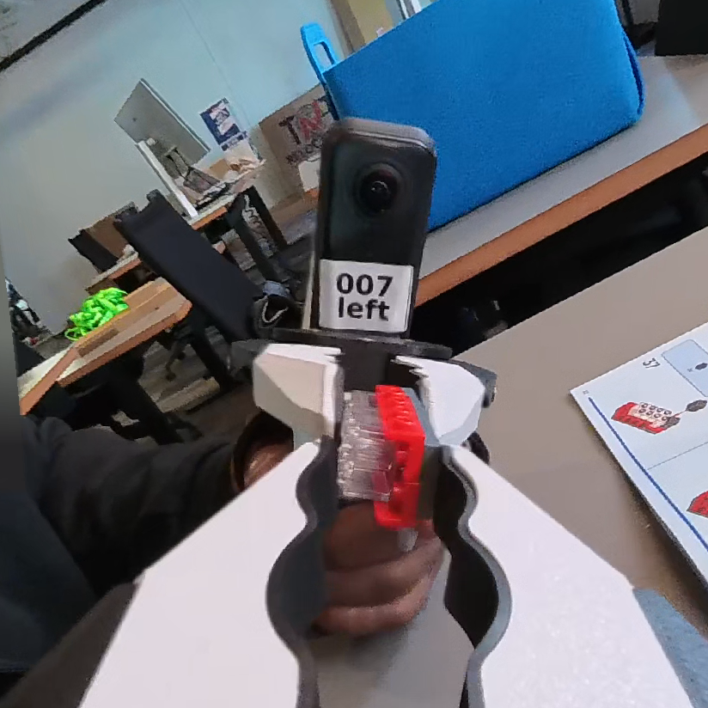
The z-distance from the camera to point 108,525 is 36.7 cm.
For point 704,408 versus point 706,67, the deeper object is point 706,67.
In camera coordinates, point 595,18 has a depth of 103.1 cm.
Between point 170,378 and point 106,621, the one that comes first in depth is point 106,621.
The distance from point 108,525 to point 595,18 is 95.6 cm.
